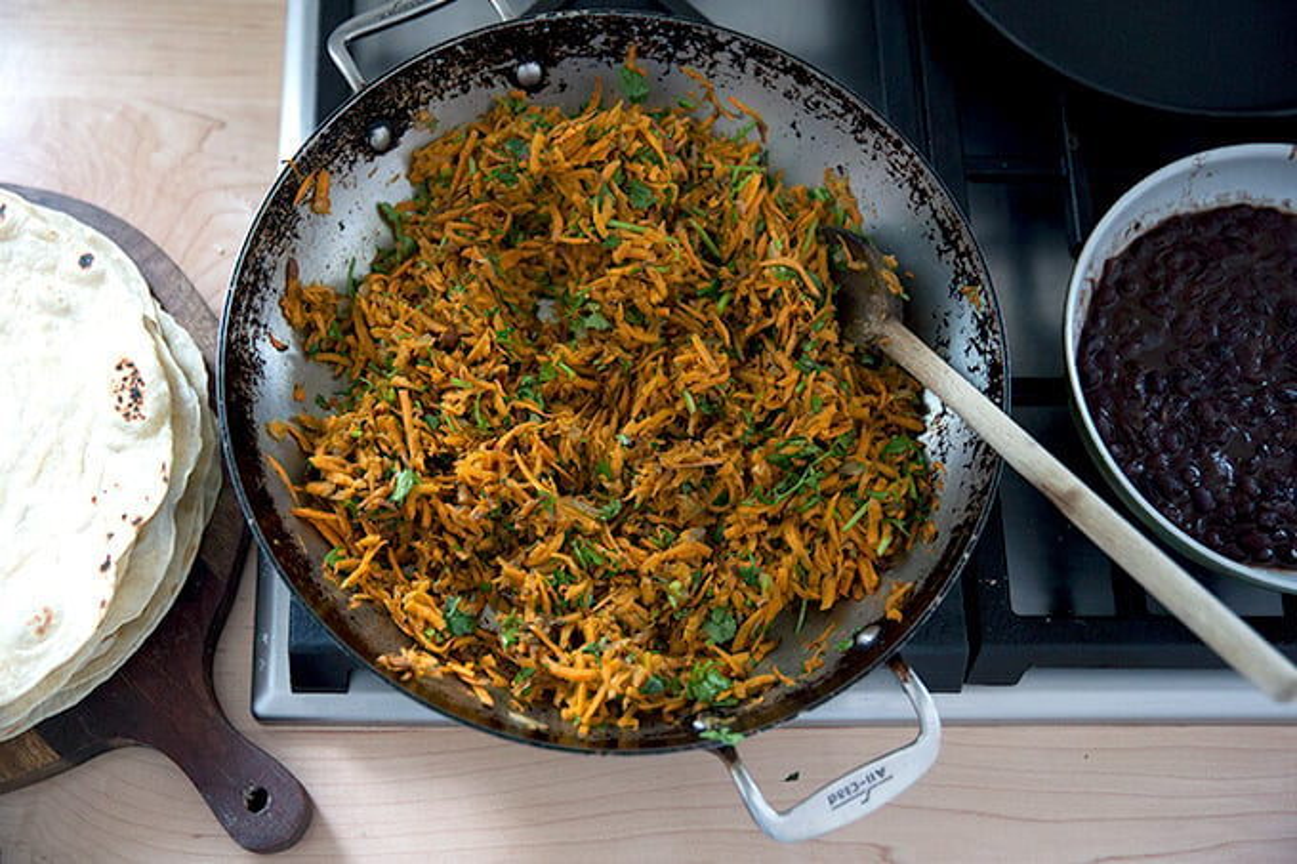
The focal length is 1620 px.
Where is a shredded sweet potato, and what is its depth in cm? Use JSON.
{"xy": [607, 412], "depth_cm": 75.7}
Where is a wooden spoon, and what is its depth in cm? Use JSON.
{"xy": [1055, 477], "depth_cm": 66.1}
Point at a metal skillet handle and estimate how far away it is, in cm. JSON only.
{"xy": [849, 784], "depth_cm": 68.2}
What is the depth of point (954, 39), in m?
0.825
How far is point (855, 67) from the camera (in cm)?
84.3
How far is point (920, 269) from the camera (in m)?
0.764
